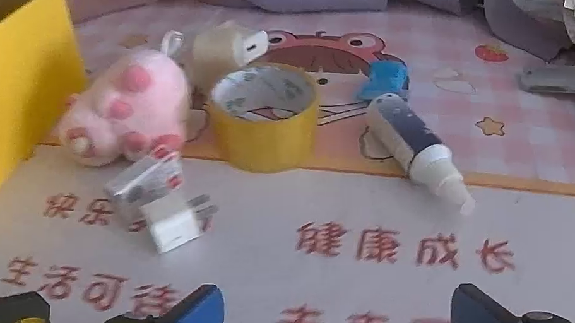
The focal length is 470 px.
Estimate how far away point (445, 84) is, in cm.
42.6
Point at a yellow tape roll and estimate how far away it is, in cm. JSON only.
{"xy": [281, 103], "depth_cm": 38.8}
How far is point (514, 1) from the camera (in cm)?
54.0
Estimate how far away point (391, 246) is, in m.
0.287
